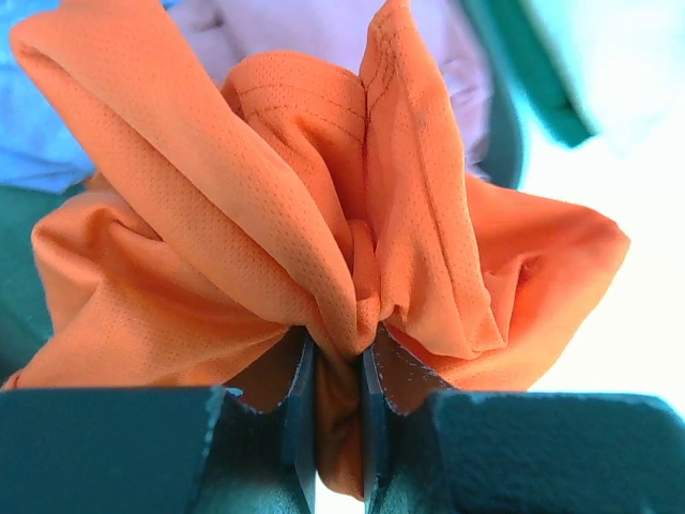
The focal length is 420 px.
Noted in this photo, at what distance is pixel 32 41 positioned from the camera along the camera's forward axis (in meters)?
0.102

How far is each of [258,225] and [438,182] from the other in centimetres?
5.1

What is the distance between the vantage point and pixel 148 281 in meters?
0.135

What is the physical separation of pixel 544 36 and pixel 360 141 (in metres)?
0.301

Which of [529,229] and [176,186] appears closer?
[176,186]

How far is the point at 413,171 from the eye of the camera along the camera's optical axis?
0.121 m

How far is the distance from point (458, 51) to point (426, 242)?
0.194 m

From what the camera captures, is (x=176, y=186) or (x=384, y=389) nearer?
(x=384, y=389)

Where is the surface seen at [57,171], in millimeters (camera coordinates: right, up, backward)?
(-140, 44, -201)

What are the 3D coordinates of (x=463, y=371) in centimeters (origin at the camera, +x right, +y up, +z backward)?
(4.0, -3.6, -14.2)

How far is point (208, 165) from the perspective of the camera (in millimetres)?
104

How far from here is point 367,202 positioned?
144 mm

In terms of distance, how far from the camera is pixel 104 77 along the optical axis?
101 millimetres

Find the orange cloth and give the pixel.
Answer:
(320, 214)

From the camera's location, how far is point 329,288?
109 mm

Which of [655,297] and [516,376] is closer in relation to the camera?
[516,376]

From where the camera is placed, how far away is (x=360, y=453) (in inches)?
4.66
